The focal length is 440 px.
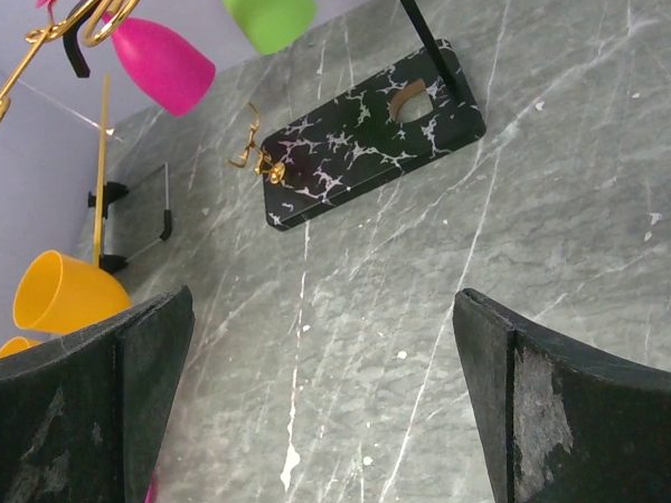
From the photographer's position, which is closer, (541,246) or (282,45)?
(541,246)

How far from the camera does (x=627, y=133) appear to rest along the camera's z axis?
36.0 centimetres

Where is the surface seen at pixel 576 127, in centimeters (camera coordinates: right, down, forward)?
(21.5, -11.0, 38.5)

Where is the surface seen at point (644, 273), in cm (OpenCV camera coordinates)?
(22.8, 1.6, 32.0)

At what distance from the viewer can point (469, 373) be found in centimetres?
13.4

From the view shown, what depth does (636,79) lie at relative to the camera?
371 millimetres

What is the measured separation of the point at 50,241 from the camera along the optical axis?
0.78 metres

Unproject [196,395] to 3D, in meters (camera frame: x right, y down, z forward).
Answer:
(-0.160, 0.165, 0.508)

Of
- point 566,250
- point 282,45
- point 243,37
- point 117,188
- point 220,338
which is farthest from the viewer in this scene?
point 117,188

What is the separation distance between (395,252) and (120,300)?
31.0cm

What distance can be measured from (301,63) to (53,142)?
516 millimetres

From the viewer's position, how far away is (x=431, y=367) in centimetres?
37.8

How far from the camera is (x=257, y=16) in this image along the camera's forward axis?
42.7 centimetres

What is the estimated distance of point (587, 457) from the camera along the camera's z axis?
0.242ft

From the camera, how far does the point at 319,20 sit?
63.4 centimetres

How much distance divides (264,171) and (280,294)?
15.1 cm

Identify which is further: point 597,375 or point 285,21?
point 285,21

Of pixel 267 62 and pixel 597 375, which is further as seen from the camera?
pixel 267 62

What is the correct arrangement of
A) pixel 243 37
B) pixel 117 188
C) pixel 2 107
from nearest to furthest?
pixel 2 107 < pixel 243 37 < pixel 117 188

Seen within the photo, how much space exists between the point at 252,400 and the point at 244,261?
0.17m

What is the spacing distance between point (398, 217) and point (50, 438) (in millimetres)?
397

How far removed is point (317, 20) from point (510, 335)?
643 millimetres

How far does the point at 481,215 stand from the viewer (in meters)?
0.40
